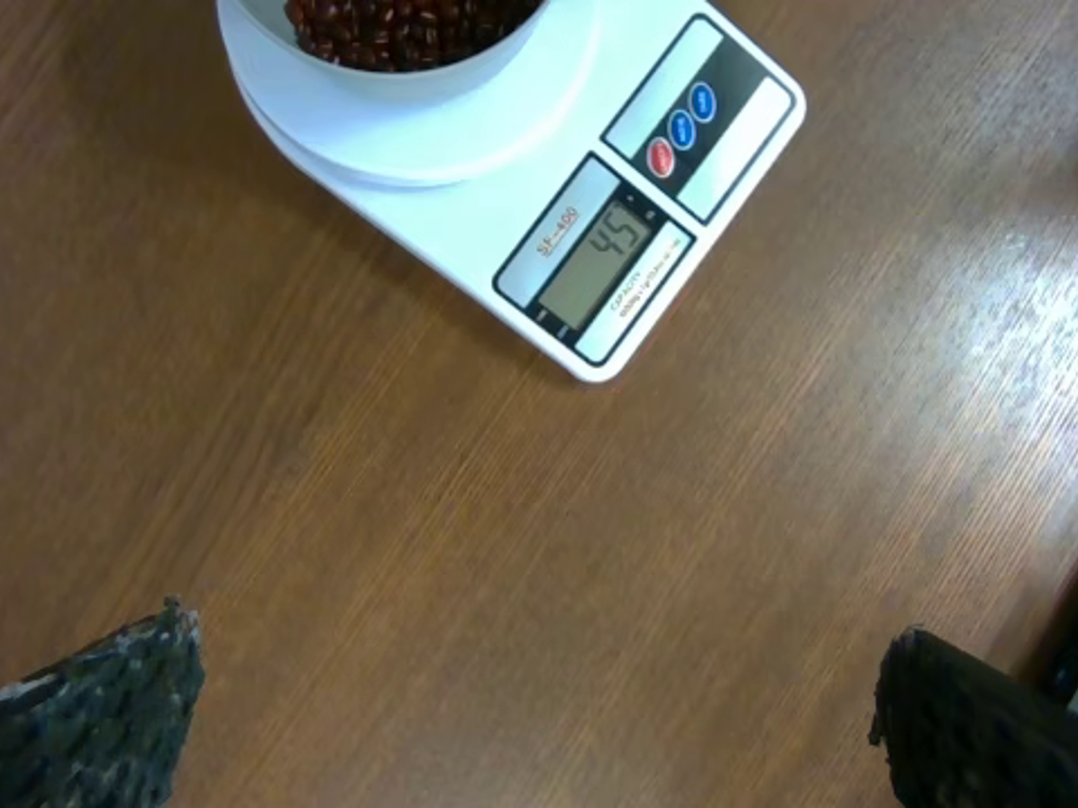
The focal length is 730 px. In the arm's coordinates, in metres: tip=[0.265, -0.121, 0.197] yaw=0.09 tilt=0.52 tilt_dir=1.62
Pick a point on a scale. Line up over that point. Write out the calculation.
Scale: pixel (558, 180)
Going straight down, the gripper lands at: (537, 517)
Offset right in the image ≈ 0.006 m
Offset up in the image ≈ 0.135 m
Image right, in the arm's axes = (cos(yaw), sin(yaw)) = (cos(0.09), sin(0.09)) = (0.996, 0.090)
Image up, in the arm's axes = (-sin(yaw), cos(yaw)) = (-0.090, 0.996)
Move = offset right * image right + offset up * image up = 0.006 * (0.996, 0.090) + 0.135 * (-0.090, 0.996) = (-0.006, 0.135) m
Target = tip + move = (0.265, -0.121) + (-0.006, 0.135) = (0.259, 0.014) m
Length of the move = sqrt((-0.006)^2 + 0.135^2) = 0.135 m
Lined up already (within 0.02 m)? 0.135 >= 0.02, so no
